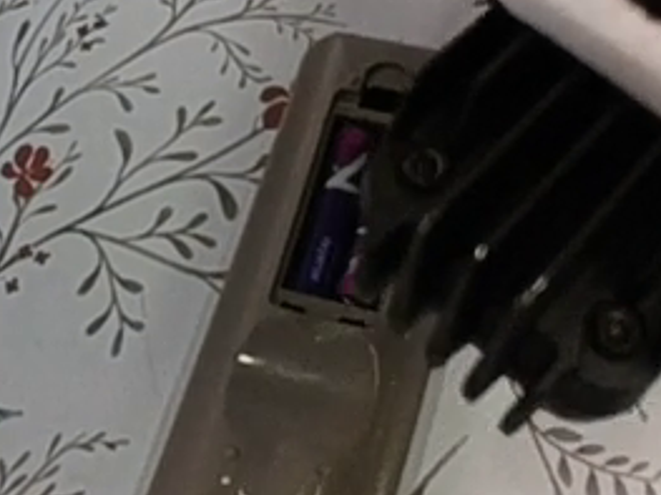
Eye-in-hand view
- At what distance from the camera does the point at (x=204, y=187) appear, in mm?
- Its depth is about 216 mm.
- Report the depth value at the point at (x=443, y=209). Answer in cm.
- Approximately 7.3 cm.
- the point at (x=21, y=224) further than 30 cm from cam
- no
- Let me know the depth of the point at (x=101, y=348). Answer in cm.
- I'd estimate 20.0 cm.
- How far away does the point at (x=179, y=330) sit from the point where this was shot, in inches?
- Somewhere near 7.9 in.
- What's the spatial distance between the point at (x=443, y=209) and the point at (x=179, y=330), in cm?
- 13.8 cm
